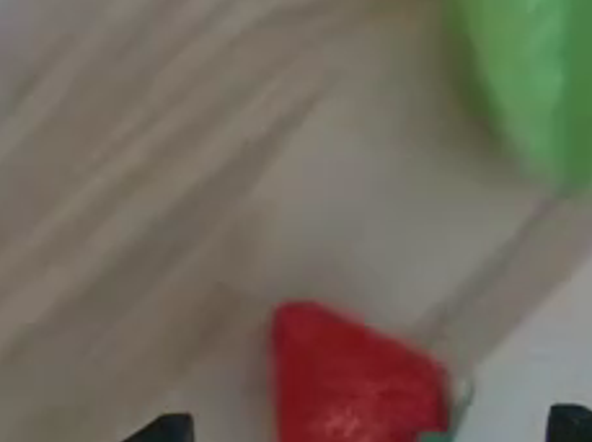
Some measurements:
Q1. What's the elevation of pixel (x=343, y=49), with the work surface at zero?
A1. 0 cm

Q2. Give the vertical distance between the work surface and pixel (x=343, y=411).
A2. 3 cm

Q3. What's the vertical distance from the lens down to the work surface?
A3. 14 cm

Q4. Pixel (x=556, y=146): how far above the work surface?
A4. 2 cm

